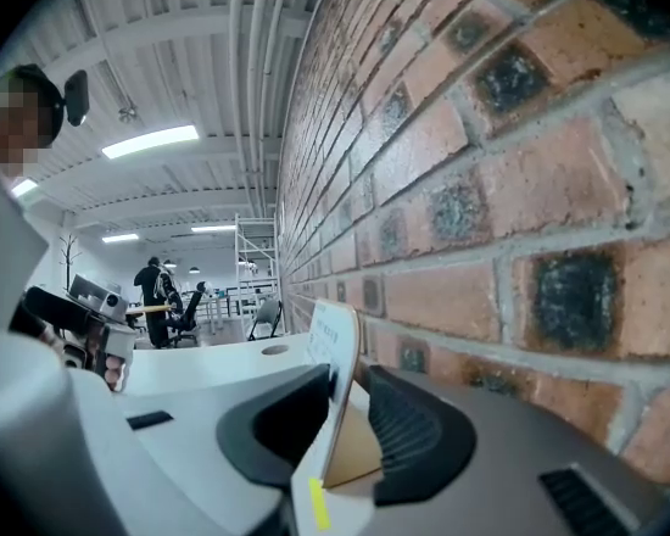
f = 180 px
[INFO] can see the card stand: Yes
